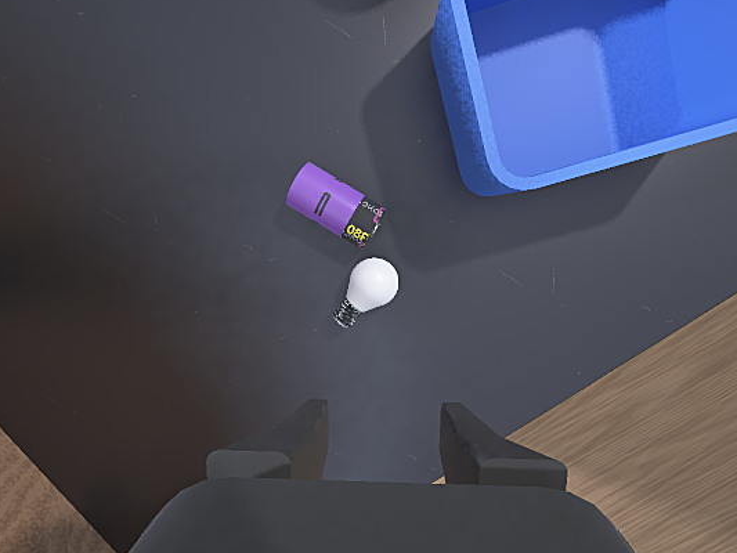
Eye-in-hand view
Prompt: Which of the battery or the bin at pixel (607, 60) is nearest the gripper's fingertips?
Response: the battery

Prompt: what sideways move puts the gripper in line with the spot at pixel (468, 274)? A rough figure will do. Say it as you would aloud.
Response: right by six centimetres

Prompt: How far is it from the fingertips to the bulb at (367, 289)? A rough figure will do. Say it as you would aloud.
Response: sixteen centimetres

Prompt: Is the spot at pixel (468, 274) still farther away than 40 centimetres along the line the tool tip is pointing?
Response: no

